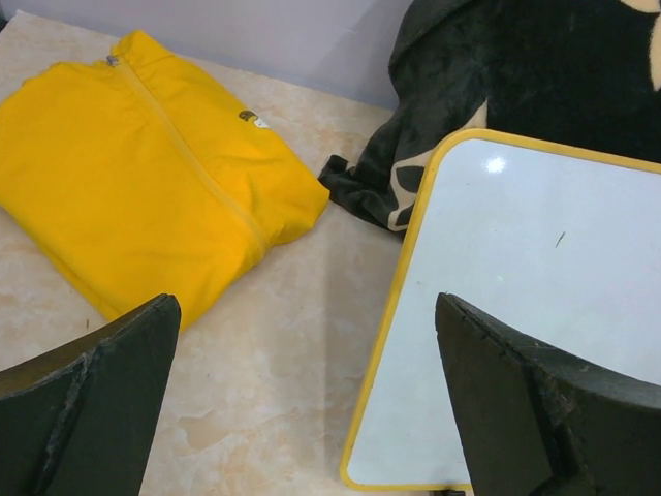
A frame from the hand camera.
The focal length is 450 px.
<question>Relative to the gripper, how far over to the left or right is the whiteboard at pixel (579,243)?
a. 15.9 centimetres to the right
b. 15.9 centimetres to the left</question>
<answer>a. 15.9 centimetres to the right</answer>
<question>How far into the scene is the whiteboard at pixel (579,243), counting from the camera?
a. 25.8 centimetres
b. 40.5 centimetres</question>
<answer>a. 25.8 centimetres</answer>
